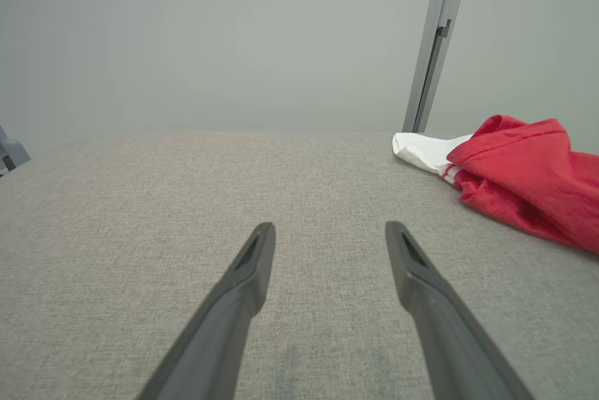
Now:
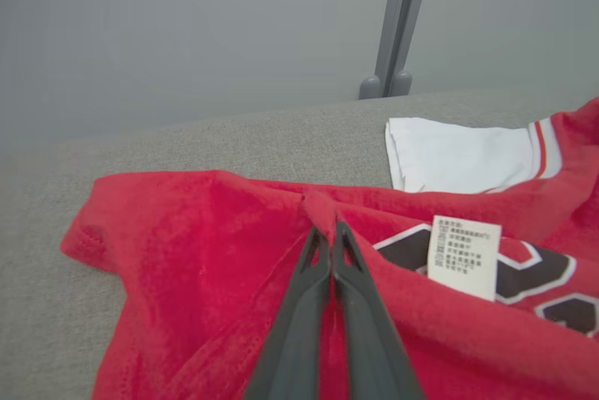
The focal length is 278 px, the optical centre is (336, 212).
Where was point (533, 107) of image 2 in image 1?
hidden
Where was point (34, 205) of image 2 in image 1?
[236, 142]
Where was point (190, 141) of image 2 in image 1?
[305, 133]
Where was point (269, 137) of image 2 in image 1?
[345, 135]
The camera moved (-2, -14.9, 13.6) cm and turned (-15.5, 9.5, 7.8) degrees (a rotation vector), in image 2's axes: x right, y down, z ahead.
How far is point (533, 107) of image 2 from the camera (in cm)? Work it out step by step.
In image 1: hidden, so can't triangulate
Depth by eye ≈ 27.0 cm
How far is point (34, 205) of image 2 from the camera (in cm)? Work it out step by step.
In image 1: (236, 142)
Lens distortion: too large to triangulate
Depth by eye ≈ 15.5 cm
